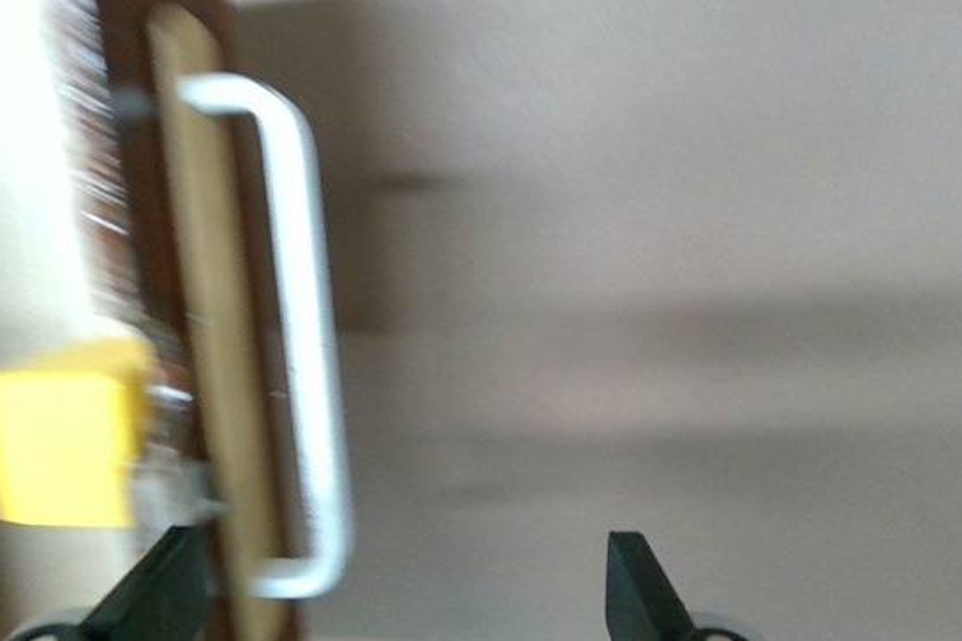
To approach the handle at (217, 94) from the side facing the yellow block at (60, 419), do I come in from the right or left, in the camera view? left
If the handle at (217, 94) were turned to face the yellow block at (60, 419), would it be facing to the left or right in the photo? left
